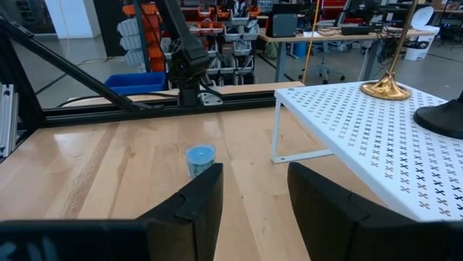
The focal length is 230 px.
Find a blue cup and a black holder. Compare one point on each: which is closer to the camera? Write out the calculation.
Blue cup: at (200, 153), depth ≈ 39.4 cm
Black holder: at (439, 118), depth ≈ 25.5 cm
Comparison: 25.5 < 39.4
Closer: black holder
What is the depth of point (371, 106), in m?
0.311
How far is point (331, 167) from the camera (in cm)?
41.5
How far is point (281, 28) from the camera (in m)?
2.034
